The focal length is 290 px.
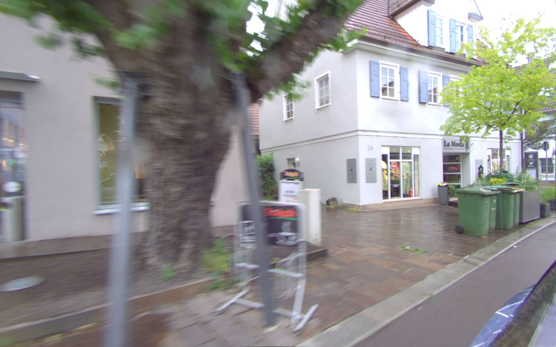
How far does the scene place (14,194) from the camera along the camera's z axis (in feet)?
19.0

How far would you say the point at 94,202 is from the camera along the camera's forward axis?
6.18m

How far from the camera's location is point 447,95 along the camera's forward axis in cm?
880

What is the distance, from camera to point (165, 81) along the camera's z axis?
2.24 m

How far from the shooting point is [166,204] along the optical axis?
3.32 meters

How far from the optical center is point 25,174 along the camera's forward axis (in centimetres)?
545

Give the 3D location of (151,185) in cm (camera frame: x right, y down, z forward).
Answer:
(-139, 17, 326)

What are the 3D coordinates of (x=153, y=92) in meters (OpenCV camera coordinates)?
(-1.02, -0.63, 2.43)

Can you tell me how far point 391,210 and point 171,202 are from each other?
10.1 metres

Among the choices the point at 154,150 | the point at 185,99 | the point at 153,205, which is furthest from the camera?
the point at 153,205

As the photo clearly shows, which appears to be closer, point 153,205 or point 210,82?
point 210,82

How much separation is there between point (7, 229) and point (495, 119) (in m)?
12.7

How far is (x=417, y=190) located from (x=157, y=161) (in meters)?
12.2

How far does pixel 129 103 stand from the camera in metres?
2.63

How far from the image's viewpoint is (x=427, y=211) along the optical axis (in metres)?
10.2

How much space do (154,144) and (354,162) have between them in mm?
9033

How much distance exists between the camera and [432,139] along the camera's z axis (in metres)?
12.5

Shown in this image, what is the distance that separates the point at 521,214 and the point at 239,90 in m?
8.73

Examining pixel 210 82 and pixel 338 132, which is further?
pixel 338 132

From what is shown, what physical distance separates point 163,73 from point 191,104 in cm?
31

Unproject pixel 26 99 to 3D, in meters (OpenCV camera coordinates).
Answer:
(-4.74, -1.31, 5.50)

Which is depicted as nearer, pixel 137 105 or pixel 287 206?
pixel 137 105

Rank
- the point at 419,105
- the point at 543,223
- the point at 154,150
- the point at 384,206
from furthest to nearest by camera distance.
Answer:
1. the point at 419,105
2. the point at 384,206
3. the point at 543,223
4. the point at 154,150
